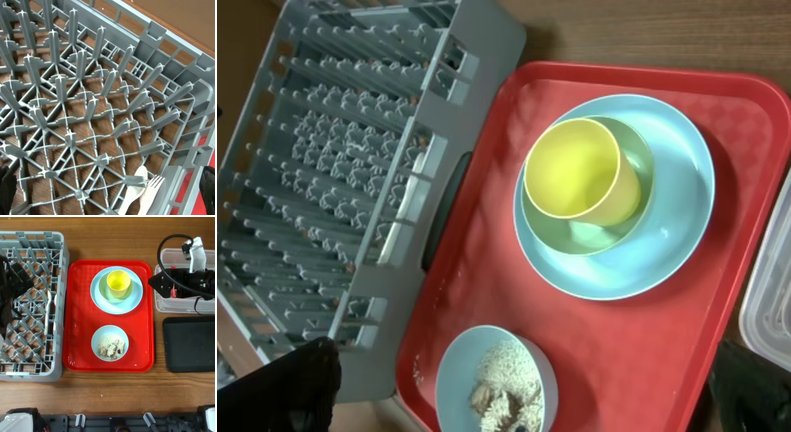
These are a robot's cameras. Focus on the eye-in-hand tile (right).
- What's the z-distance of the spot at 784,258 from the camera?
- 20.7cm
- How far away does the spot at 247,289 sit from the point where this was shot?
- 58.7cm
- Measure the spot at 698,401 to the spot at 693,233, straight line.
- 12.3cm
- So how far away from us is the spot at 693,233 in this picture?
- 29.6cm
- What's the spatial distance between the spot at 532,305 and the spot at 247,289?
- 45.4cm
- how far between the spot at 639,252 and the spot at 615,327
- 6.7cm
- Does the gap between the lens and the spot at 615,327 exceed 20cm?
- yes
